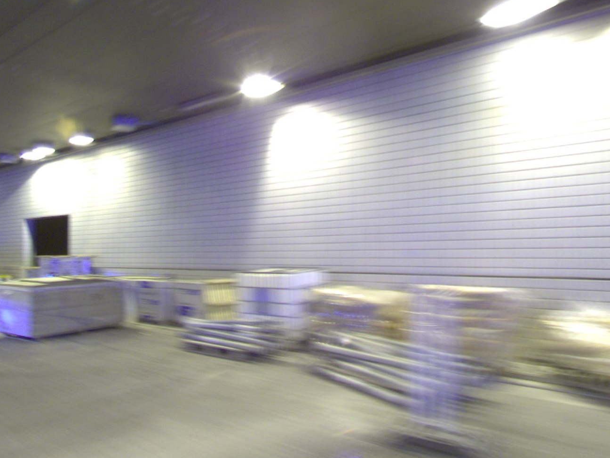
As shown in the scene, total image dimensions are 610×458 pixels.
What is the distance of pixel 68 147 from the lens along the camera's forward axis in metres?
13.3

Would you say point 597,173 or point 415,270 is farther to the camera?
point 415,270

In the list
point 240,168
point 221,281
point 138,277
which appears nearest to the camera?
point 221,281

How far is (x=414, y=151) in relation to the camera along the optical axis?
7.15 m

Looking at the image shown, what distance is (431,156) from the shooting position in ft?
22.9

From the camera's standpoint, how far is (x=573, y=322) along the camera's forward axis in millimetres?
4956

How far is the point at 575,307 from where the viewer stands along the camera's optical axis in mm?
5730

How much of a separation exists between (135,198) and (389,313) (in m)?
7.74

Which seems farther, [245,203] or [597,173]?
[245,203]

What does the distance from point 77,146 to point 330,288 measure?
383 inches

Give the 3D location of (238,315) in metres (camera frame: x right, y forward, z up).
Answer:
(-1.28, 8.92, -1.60)

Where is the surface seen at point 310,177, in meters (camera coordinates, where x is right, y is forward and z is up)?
(0.09, 8.35, 0.89)

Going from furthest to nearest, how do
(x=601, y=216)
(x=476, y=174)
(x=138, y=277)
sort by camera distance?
(x=138, y=277) → (x=476, y=174) → (x=601, y=216)

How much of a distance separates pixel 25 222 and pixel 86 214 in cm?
387

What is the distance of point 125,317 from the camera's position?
29.7ft

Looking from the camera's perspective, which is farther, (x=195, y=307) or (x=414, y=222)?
(x=195, y=307)

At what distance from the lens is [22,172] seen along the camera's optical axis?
15.3 metres

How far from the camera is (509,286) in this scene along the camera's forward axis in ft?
20.3

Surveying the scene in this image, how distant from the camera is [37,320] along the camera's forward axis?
762cm

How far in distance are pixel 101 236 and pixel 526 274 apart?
10485 mm

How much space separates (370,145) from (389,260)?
1825 mm

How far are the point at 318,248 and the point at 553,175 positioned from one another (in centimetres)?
376

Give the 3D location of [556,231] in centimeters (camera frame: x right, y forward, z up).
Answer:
(315, 595, -3)
